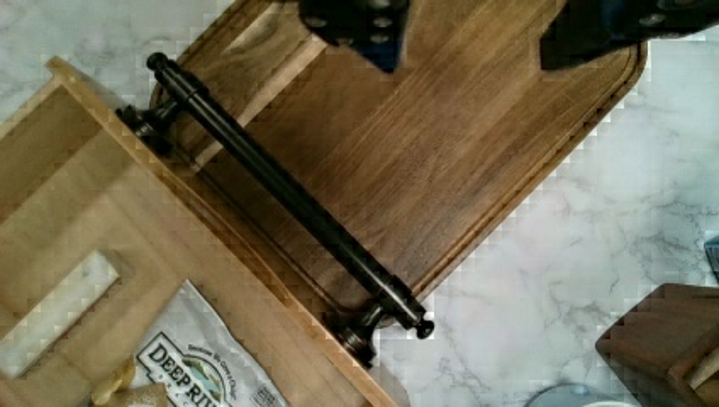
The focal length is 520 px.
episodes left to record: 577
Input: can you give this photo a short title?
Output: drawer and board on a marble counter
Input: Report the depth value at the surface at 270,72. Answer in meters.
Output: 0.475 meters
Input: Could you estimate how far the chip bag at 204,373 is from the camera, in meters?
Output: 0.410 meters
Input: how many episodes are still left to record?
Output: 577 episodes
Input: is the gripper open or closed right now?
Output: it's open
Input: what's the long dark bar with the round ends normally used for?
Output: it's a handle for pulling something open or shut.
